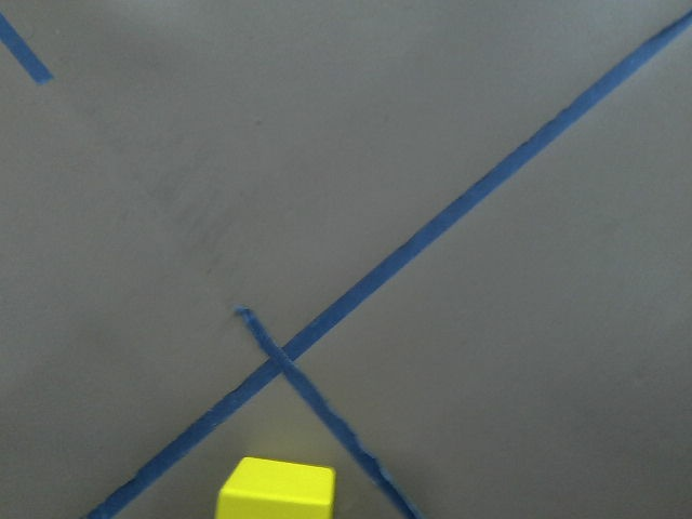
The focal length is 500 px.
(1) The spot at 526,27 — depth? Answer in a sentence.
Solution: From the lens, the spot at 526,27 is about 11.3 in away.
(2) distance from camera to the spot at 430,270? Answer in a sentence.
Solution: The estimated depth of the spot at 430,270 from the camera is 10.8 in.
(3) How far does the spot at 638,335 lie from the point of view of this shot? Answer in a sentence.
Solution: The camera sees the spot at 638,335 at a depth of 10.8 in.
(4) what is distance of the spot at 479,90 to the camera
Answer in a sentence.
Solution: Measured from the camera, the spot at 479,90 is 11.2 in away.
(5) Estimate how far from the lens the spot at 657,483 is. Answer in a sentence.
Solution: The distance between the lens and the spot at 657,483 is 10.5 in.
(6) What distance separates the spot at 266,297 from the camera? Answer in a sentence.
Solution: From the look of it, the spot at 266,297 is 10.7 in from the camera.
(7) What's the distance from my viewpoint to the spot at 271,240? Tell me briefly.
Solution: The camera depth at the spot at 271,240 is 10.8 in.
